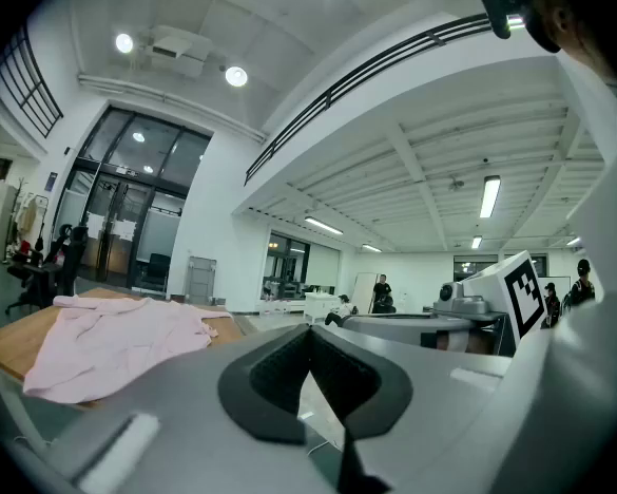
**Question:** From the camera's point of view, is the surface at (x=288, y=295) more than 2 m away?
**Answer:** yes

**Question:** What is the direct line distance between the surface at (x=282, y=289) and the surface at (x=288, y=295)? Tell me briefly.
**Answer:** I'd say 0.34 m.

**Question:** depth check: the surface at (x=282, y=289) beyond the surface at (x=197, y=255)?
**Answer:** yes

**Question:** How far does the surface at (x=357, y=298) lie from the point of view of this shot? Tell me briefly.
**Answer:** That's 6.38 m.

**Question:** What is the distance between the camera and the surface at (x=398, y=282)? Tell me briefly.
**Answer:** It's 5.56 m away.

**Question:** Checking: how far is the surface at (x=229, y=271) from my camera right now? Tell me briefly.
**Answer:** 3.84 m or so.

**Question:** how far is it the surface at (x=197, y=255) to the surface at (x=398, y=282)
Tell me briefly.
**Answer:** Approximately 6.56 m.

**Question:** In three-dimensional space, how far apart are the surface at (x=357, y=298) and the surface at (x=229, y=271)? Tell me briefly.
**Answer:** Estimated: 5.05 m.

